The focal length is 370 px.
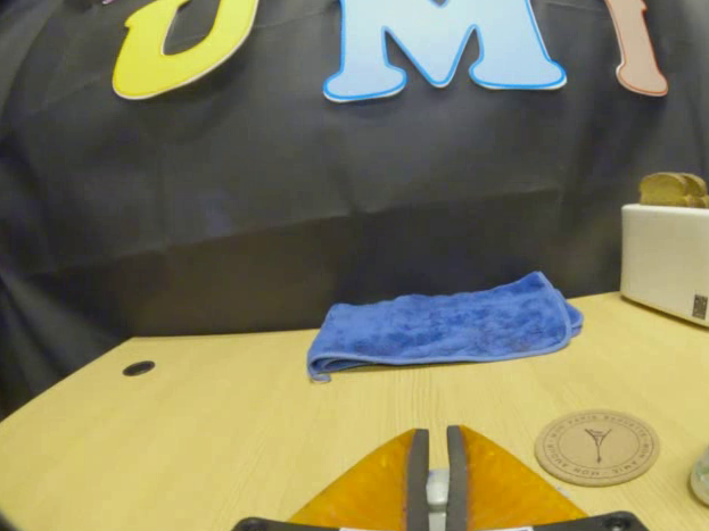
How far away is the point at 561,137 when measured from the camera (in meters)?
0.457

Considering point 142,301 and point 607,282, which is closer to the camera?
point 607,282

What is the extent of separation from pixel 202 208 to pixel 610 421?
620mm

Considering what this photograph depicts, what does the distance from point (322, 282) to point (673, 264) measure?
517mm

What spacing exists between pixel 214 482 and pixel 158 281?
45.2 cm

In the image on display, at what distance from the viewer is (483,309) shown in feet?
1.533

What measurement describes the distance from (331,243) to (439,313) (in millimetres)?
199

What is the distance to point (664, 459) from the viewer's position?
151 millimetres

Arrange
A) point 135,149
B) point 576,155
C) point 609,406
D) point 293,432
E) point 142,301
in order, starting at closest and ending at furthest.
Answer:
point 609,406
point 293,432
point 576,155
point 135,149
point 142,301

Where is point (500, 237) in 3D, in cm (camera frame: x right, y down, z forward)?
(21.9, -5.0, 51.2)

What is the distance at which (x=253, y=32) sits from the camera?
0.492 metres

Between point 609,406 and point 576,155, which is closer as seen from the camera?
point 609,406

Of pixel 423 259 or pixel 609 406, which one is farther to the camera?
pixel 423 259

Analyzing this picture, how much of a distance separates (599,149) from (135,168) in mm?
779

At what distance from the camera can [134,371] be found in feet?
1.568

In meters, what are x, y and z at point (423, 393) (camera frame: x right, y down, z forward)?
(0.067, 0.152, 0.349)

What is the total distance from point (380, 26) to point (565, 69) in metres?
0.311

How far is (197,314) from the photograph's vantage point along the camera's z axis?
0.605m

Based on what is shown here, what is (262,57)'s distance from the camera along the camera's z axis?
0.499 metres

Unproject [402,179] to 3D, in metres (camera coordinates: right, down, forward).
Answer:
(0.067, -0.144, 0.512)

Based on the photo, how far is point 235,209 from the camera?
546 millimetres

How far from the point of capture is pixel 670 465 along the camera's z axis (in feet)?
0.465

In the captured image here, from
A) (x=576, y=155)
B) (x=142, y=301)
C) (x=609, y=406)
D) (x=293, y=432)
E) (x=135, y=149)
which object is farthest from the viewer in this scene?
(x=142, y=301)
